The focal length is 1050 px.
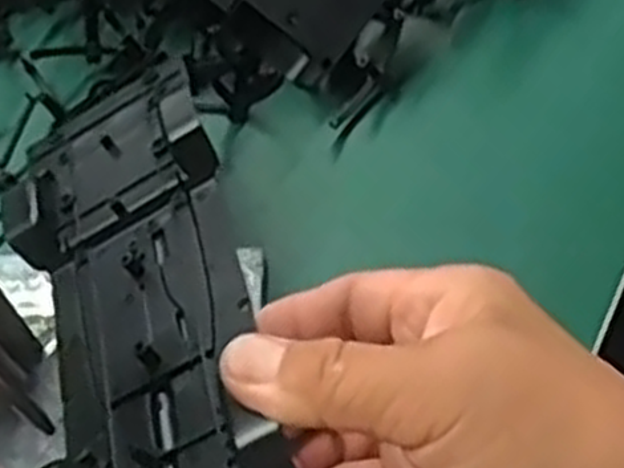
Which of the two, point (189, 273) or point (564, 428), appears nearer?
point (564, 428)

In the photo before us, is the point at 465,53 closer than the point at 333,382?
No

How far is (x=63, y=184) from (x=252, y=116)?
9.0 cm

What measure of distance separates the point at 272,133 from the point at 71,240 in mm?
103

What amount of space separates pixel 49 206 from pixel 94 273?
0.122ft

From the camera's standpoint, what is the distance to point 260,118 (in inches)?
17.32

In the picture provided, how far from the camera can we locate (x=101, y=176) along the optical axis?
38.0cm

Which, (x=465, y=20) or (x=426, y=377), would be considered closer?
(x=426, y=377)

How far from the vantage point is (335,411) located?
0.829 ft

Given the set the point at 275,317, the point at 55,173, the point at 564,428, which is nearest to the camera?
the point at 564,428

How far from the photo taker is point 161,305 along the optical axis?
0.335 meters

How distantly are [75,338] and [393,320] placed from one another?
0.114m

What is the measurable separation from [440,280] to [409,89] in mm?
174

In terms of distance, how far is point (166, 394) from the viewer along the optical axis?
312 millimetres

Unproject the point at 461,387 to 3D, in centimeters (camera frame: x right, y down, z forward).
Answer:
(3.4, 3.5, 23.9)

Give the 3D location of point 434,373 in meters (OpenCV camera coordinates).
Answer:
(0.028, 0.032, 0.242)

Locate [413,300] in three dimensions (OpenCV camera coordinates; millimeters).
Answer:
(27, 18, 284)

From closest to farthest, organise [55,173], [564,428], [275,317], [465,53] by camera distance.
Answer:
[564,428] < [275,317] < [55,173] < [465,53]

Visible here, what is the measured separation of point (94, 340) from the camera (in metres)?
0.340

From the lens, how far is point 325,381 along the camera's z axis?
25.3 centimetres

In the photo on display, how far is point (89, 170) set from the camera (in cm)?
38.5

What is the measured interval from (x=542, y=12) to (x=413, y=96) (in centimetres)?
7.1

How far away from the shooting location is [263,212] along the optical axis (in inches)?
16.44
